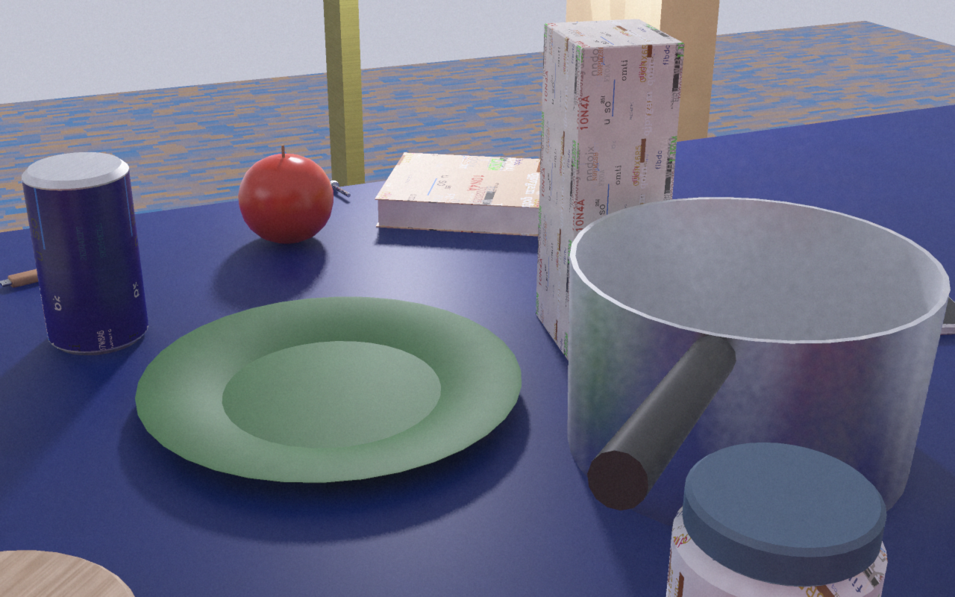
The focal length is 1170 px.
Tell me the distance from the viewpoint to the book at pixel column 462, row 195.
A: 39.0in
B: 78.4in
A
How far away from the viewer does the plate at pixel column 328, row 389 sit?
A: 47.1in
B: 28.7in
B
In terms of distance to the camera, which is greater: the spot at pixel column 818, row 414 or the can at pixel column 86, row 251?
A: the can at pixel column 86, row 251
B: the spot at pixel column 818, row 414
A
